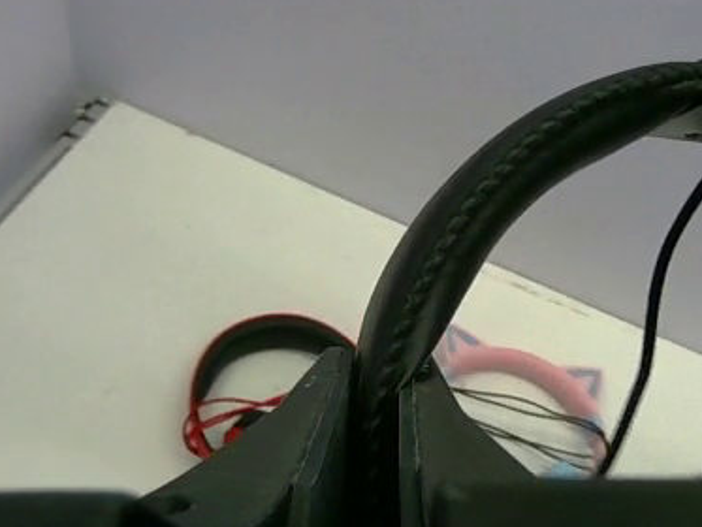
Measure point (614, 381) to point (646, 87), straight line. Give it in inches. Roughly is fine. Use a full sentence.
=> Taking depth into account, point (614, 381) and point (646, 87) are 26 inches apart.
I want to know how far point (646, 87) is from the camera. Give it in inches. Roughly is fine. Use a full sentence.
=> The estimated depth of point (646, 87) from the camera is 5 inches.
How far off is point (151, 364) from whoever took this picture? Give it in inches. Roughly is fine. Use a full sentence.
=> Looking through the camera, point (151, 364) is about 26 inches away.
Estimate the real-world distance between point (151, 364) and point (83, 23). Give it in inches. Roughly is fine. Use a full sentence.
=> The segment joining point (151, 364) and point (83, 23) has a length of 15 inches.
Tell me how far into the scene point (373, 38) sits, measured from the camera. Give it in inches. Roughly is fine. Use a full sentence.
=> The distance between the lens and point (373, 38) is 26 inches.
Depth reading at point (83, 23)? Give it in inches. Roughly is fine. Use a full sentence.
=> Point (83, 23) is at a depth of 31 inches.
Looking at this photo, what's the depth of point (533, 358)? Give it in inches. Roughly is fine. Use a full sentence.
=> The depth of point (533, 358) is 28 inches.
Is the gap between the camera and point (614, 381) smaller than 53 inches? Write 1 for yes and 0 for no.
=> 1
